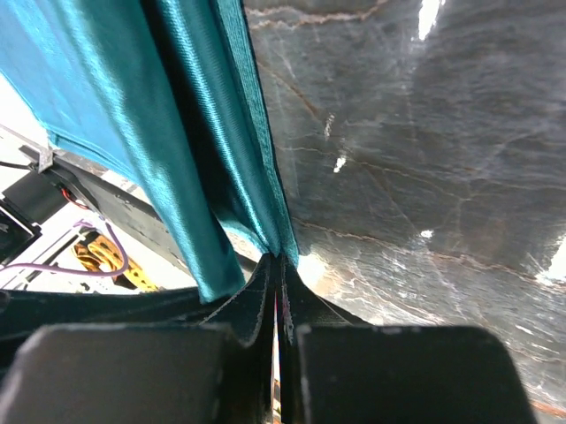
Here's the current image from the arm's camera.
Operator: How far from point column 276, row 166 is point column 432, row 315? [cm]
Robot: about 7.5 cm
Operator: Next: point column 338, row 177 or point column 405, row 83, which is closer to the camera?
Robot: point column 405, row 83
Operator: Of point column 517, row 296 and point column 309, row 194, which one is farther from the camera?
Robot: point column 309, row 194
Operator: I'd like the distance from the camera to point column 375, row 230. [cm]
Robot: about 10.3 cm
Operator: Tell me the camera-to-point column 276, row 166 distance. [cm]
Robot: about 11.0 cm
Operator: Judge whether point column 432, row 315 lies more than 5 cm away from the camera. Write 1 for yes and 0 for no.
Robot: 1
